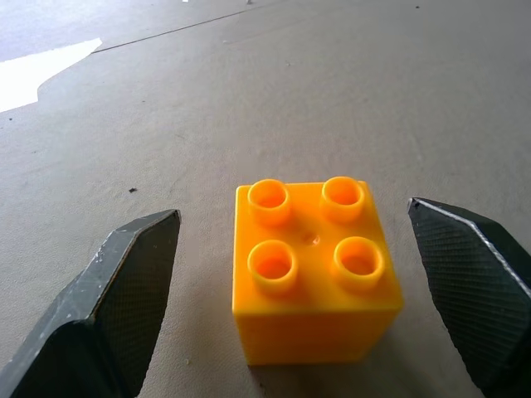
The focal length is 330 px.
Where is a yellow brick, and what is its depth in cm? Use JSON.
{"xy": [313, 269], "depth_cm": 7.2}
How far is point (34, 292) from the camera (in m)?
0.11
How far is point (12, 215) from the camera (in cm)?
12.6
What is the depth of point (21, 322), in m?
0.10
